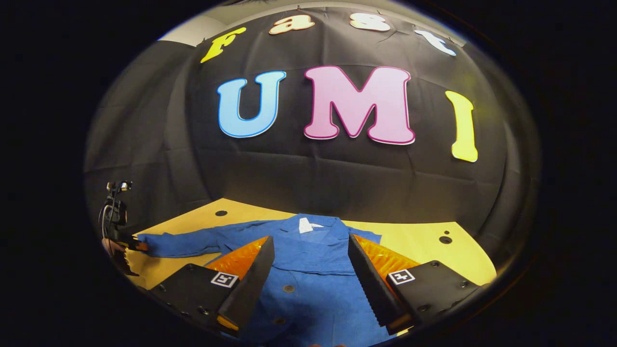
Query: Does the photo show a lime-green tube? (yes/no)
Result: No.
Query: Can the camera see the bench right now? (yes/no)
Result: Yes.
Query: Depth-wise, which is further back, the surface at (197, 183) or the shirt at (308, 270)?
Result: The surface at (197, 183).
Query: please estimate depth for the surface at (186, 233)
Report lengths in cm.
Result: 35.1 centimetres.
